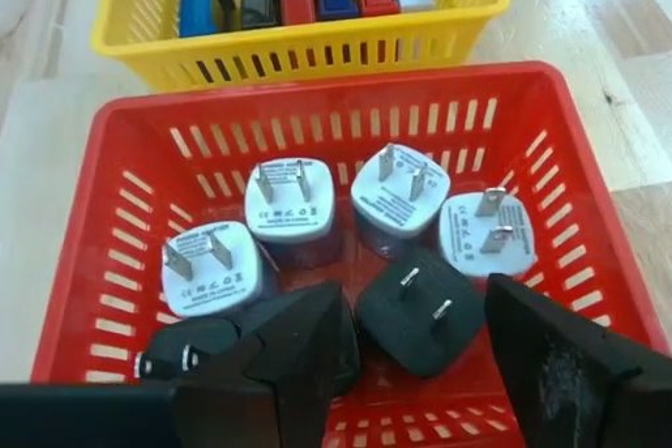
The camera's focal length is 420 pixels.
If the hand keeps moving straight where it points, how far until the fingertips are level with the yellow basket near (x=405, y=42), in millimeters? Approx. 77 mm.
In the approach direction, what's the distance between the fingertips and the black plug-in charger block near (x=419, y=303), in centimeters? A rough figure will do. 1 cm along the approach axis.
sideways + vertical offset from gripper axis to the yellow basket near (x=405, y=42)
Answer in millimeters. Move 1 mm left and 63 mm up.
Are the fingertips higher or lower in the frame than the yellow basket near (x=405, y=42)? In the frame, the fingertips appear lower than the yellow basket near (x=405, y=42).
